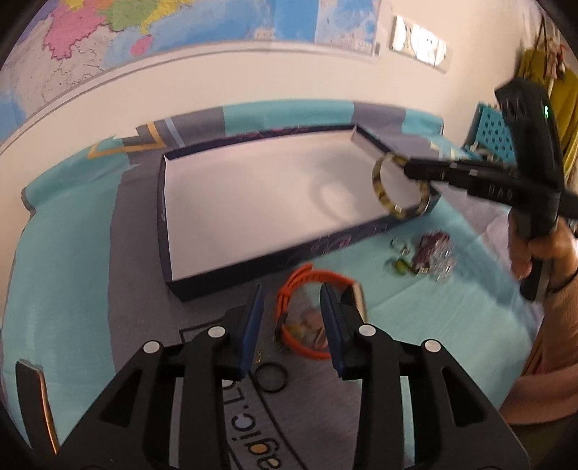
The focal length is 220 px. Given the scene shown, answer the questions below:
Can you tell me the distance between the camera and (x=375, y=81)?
367mm

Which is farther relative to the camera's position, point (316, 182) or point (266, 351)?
point (316, 182)

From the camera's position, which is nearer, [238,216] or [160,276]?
[160,276]

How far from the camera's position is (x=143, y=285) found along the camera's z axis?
15.3 centimetres

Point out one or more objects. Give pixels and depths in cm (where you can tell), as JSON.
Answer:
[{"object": "orange watch", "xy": [311, 278], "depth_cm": 17.1}, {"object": "shallow dark-blue box", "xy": [202, 282], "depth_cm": 14.2}, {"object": "black ring", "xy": [271, 378]}, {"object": "teal basket", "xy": [488, 130]}]

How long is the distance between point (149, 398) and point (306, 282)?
142mm

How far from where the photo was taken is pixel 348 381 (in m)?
0.124

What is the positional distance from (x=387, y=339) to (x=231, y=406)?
0.110 metres

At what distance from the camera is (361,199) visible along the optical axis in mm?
244

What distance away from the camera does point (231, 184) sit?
23.8 cm

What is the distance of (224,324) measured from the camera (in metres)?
0.081

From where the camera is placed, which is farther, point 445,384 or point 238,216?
point 238,216

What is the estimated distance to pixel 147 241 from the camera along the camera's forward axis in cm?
18.1

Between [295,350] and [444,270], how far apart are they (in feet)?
0.560

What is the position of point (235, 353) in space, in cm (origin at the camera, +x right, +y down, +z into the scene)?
(-1.9, 4.3, 6.8)

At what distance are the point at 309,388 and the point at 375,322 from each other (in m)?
0.071

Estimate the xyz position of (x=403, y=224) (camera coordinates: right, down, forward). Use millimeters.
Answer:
(126, -10, 226)

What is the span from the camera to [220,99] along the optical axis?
29.7 cm
